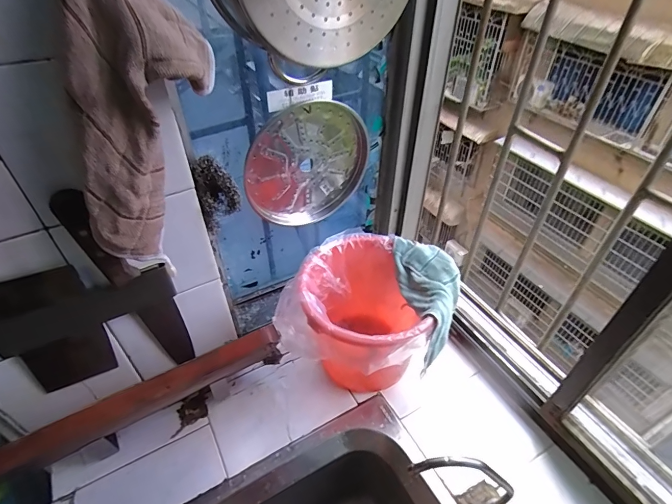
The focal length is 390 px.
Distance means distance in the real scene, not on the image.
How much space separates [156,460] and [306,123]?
0.565m

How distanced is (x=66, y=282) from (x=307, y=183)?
0.395 m

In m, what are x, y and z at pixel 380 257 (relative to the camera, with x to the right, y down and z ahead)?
(0.078, 0.010, 0.672)

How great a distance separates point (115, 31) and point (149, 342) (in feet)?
1.303

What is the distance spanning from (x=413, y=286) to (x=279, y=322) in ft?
0.733

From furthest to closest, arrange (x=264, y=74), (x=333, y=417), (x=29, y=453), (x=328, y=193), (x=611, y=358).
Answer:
(x=328, y=193) → (x=333, y=417) → (x=264, y=74) → (x=611, y=358) → (x=29, y=453)

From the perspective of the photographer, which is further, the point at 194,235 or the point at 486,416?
the point at 486,416

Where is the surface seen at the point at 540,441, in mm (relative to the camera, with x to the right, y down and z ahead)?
(319, 296, 603)

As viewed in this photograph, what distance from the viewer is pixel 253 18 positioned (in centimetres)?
41.4

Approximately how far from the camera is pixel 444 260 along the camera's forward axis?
0.603m

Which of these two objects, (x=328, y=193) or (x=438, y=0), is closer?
(x=438, y=0)

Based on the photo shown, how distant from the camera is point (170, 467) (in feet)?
1.886

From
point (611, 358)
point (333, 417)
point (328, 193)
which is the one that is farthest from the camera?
point (328, 193)

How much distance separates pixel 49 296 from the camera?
1.396ft

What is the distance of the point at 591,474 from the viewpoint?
1.856ft

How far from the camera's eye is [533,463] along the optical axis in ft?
1.903

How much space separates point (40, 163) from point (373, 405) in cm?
55.6

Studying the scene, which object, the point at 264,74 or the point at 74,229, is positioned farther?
the point at 264,74

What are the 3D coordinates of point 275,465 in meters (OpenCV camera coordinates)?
(-0.090, 0.316, 0.572)

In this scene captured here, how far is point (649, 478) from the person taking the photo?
0.542 m

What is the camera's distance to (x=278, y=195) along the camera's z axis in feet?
2.226

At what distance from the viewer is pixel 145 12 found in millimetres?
309

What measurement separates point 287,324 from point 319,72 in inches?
15.59
